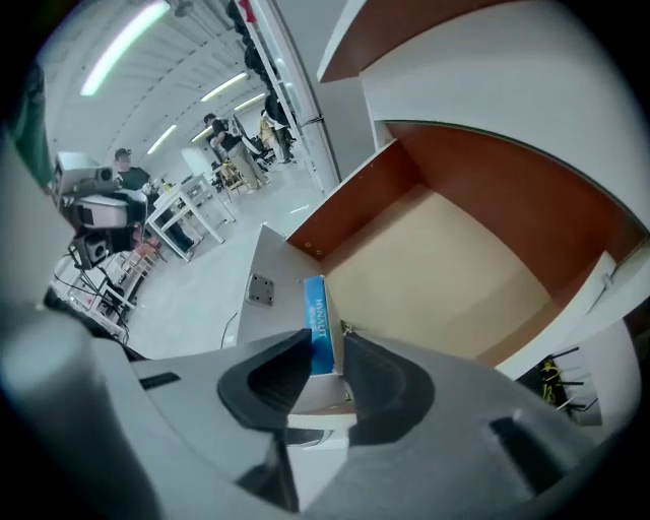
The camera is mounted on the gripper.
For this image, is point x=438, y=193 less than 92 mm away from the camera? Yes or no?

No.

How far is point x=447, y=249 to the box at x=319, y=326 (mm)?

Approximately 187 mm.

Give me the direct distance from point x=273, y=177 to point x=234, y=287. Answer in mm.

Approximately 2727 mm.

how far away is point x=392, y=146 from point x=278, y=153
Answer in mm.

Approximately 4845 mm.

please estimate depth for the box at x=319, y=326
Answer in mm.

Approximately 120 mm.

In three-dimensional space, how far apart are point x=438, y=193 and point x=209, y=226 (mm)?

Approximately 1976 mm.

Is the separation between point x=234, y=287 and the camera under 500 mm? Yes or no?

No.

